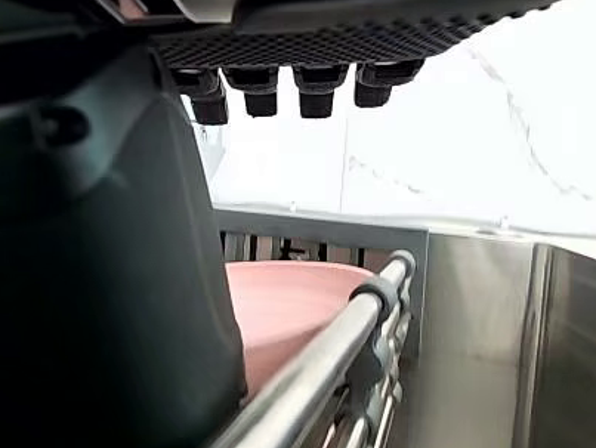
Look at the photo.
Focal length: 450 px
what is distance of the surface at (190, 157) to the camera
6.4 centimeters
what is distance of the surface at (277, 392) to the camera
6.7 centimeters
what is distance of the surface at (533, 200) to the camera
42.2 centimeters
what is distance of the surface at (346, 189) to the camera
47.0 centimeters
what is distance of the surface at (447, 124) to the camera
43.9 centimeters
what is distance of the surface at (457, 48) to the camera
43.3 centimeters
